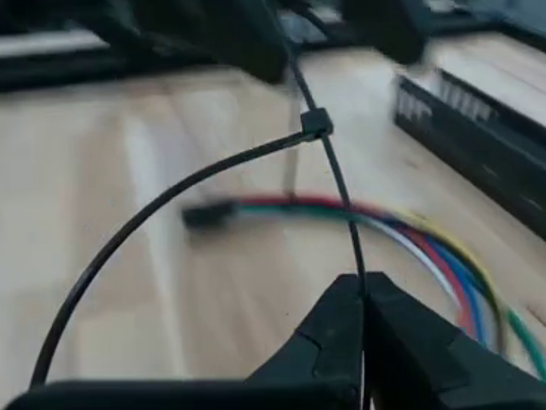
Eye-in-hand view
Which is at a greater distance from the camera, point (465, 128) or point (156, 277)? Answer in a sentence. As for point (465, 128) and point (156, 277), the farther away is point (465, 128).
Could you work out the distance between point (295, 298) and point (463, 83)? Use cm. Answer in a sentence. Point (295, 298) and point (463, 83) are 26.5cm apart.
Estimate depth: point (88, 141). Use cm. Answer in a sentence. Relative to the camera, point (88, 141) sits at a depth of 44.0cm.
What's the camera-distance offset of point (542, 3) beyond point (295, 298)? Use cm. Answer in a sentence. Relative to the camera, point (542, 3) is deeper than point (295, 298) by 292.1cm.
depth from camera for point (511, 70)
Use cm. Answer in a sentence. Along the camera's viewing axis, point (511, 70) is 55.7cm out.
